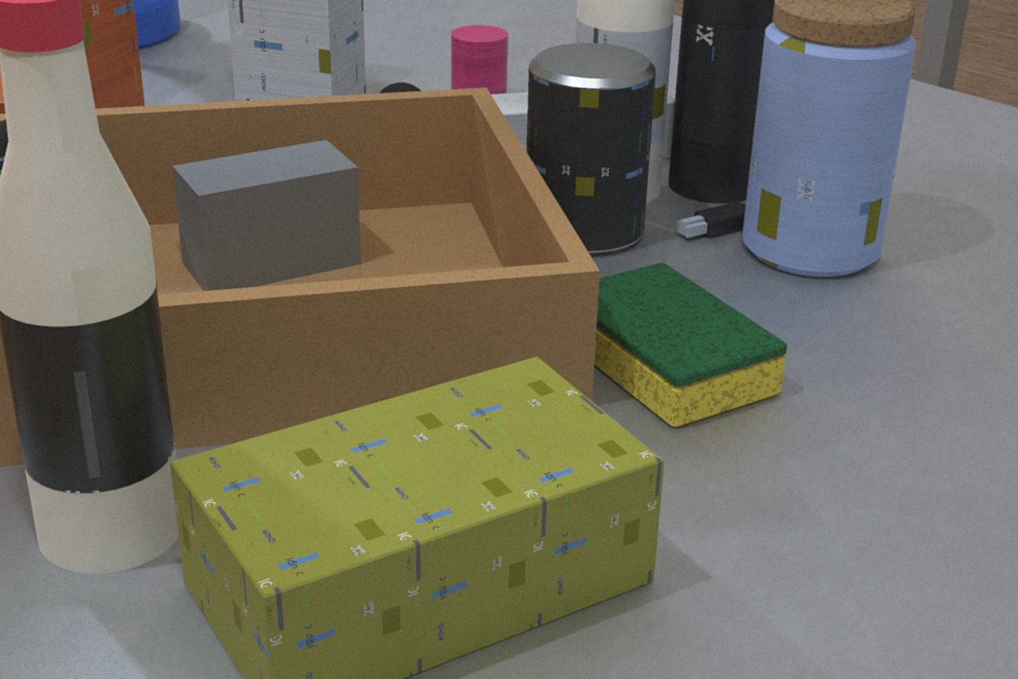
The block @ [268, 215] appears at a camera distance of 779 millimeters.
The jar @ [828, 133] has a depth from the camera of 778 millimeters.
Depth comparison of the bottle @ [79, 310] and the can @ [593, 137]: the farther is the can.
Comparing how far the spot at pixel [561, 322] and the spot at pixel [798, 61] are from the camera, the nearer is the spot at pixel [561, 322].
